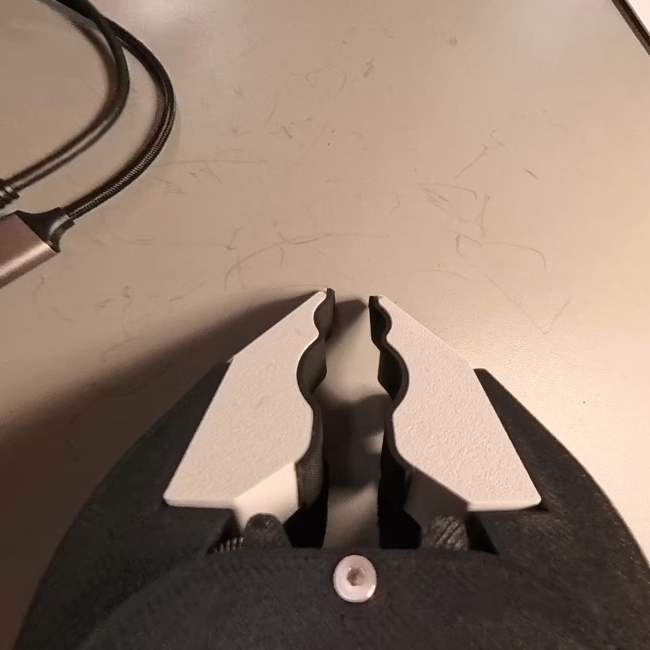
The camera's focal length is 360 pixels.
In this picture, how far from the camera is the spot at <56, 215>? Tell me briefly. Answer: The spot at <56, 215> is at a depth of 140 mm.
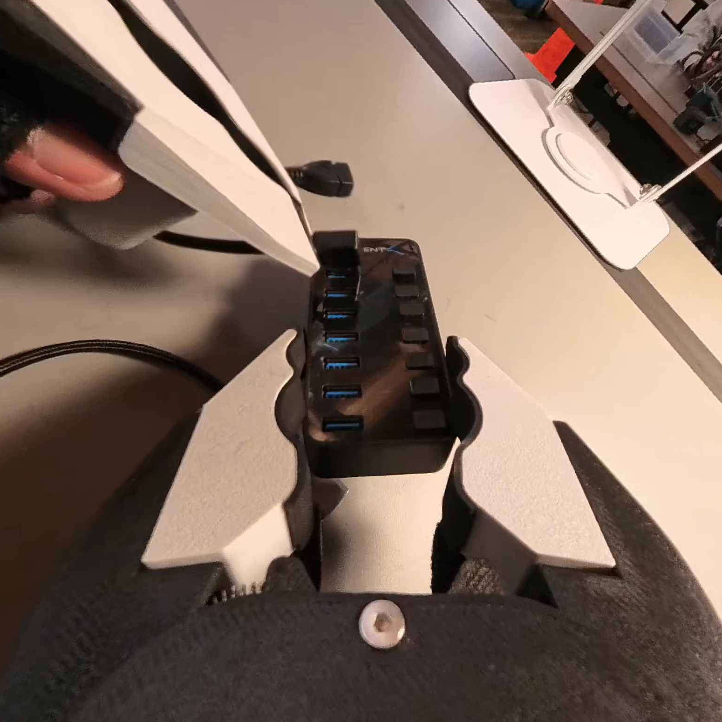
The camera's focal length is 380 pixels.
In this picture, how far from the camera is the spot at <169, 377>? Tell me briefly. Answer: The spot at <169, 377> is at a depth of 157 mm.
